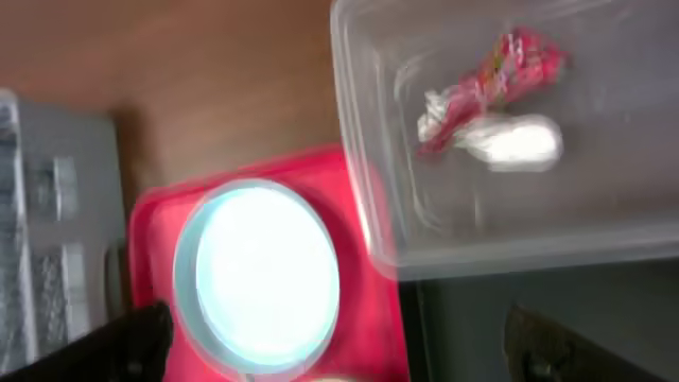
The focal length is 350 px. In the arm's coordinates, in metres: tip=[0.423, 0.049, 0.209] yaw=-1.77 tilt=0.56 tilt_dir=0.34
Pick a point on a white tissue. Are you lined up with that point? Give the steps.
White tissue: pixel (517, 142)
Where the gripper would land: (396, 257)
Gap right in the image ~ 0.077 m
Gap up in the image ~ 0.076 m
Image right, in the arm's axes = (cos(yaw), sin(yaw)) = (cos(-1.77), sin(-1.77)) = (-0.198, -0.980)
Image up, in the arm's axes = (-sin(yaw), cos(yaw)) = (0.980, -0.198)
Move = gap right * image right + gap up * image up = 0.077 * (-0.198, -0.980) + 0.076 * (0.980, -0.198) = (0.059, -0.091) m
New position = tip + move = (0.423, 0.049) + (0.059, -0.091) = (0.482, -0.042) m
Length of the move = sqrt(0.059**2 + (-0.091)**2) = 0.108 m
Lined up (within 0.02 m)? 0.108 >= 0.02, so no
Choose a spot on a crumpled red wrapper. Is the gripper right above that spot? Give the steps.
Crumpled red wrapper: pixel (499, 66)
Where the gripper would land: (396, 257)
Gap right in the image ~ 0.068 m
Gap up in the image ~ 0.138 m
Image right, in the arm's axes = (cos(yaw), sin(yaw)) = (cos(-1.77), sin(-1.77)) = (-0.198, -0.980)
Image up, in the arm's axes = (-sin(yaw), cos(yaw)) = (0.980, -0.198)
Move = gap right * image right + gap up * image up = 0.068 * (-0.198, -0.980) + 0.138 * (0.980, -0.198) = (0.122, -0.094) m
New position = tip + move = (0.423, 0.049) + (0.122, -0.094) = (0.545, -0.045) m
Length of the move = sqrt(0.122**2 + (-0.094)**2) = 0.154 m
Lined up (within 0.02 m)? 0.154 >= 0.02, so no
